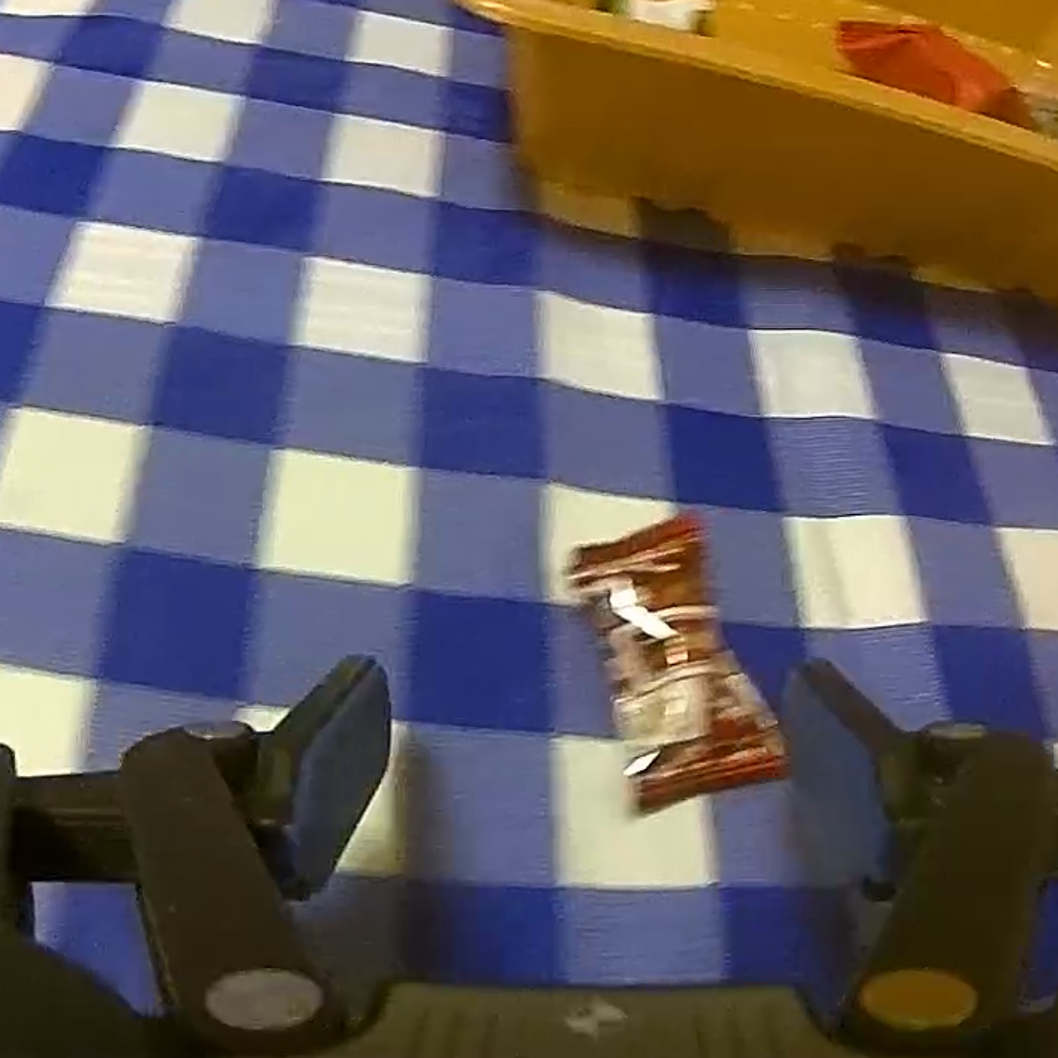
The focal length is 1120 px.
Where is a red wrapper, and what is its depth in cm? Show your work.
Location: (684, 700)
Opposite edges: (634, 534), (715, 788)
Apparent size = √((715 - 634)² + (788 - 534)²) = 267 px
Real size ≈ 5.0 cm
Depth = focal length · real size / apparent size = 1120 · 5.0 / 267 = 21.0 cm
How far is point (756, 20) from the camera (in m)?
0.380
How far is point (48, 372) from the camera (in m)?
0.209
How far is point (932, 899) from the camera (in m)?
0.071
